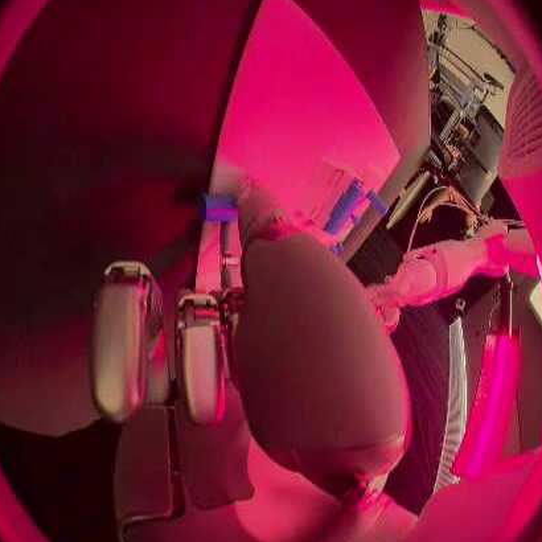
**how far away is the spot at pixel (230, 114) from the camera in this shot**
The spot at pixel (230, 114) sits about 7.7 cm away.

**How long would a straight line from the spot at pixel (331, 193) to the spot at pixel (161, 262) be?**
Approximately 17.1 cm.

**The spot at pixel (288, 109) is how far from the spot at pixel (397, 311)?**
I'd say 39.3 cm.

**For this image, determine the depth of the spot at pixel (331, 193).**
Looks like 18.0 cm.

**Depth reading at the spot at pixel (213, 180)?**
Its depth is about 9.9 cm.

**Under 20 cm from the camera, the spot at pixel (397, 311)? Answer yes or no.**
No

